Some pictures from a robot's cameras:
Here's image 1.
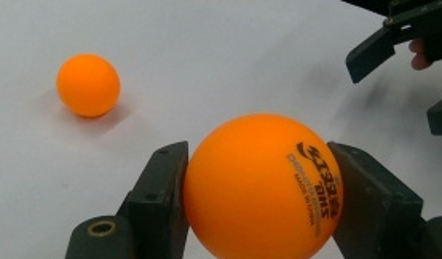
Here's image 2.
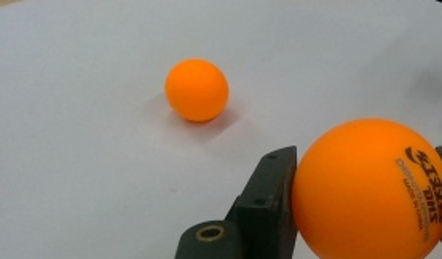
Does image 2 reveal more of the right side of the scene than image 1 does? no
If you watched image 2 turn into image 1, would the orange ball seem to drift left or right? left
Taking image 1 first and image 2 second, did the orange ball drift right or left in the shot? right
